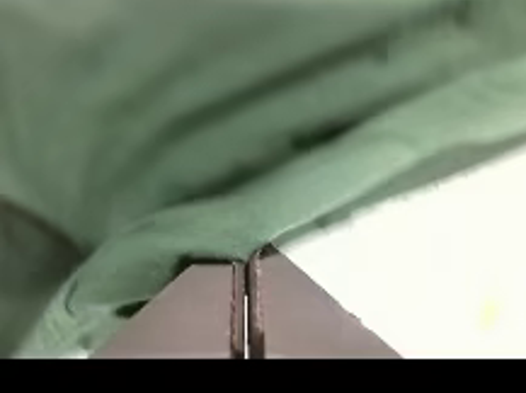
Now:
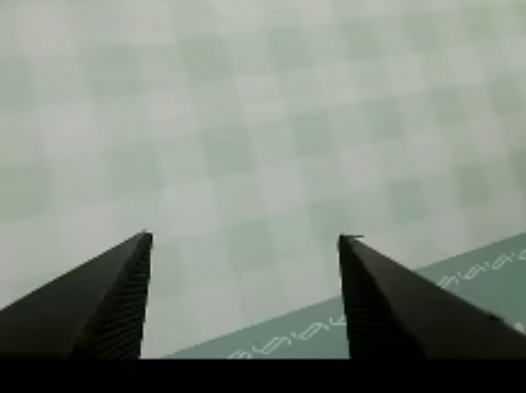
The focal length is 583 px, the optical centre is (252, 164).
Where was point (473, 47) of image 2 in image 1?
out of view
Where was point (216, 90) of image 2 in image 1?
out of view
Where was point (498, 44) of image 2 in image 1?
out of view
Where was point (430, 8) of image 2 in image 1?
out of view
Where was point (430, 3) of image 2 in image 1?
out of view
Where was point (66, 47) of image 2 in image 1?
out of view
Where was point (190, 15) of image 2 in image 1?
out of view
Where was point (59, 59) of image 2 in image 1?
out of view
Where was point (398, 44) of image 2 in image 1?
out of view
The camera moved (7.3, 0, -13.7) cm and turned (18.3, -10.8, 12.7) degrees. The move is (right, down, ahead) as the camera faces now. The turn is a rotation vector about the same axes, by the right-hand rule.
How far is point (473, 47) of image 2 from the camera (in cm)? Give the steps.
Match in image 1: out of view, so can't triangulate
Depth ≈ 58.3 cm
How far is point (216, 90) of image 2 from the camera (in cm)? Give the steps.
Match in image 1: out of view, so can't triangulate
Depth ≈ 46.8 cm
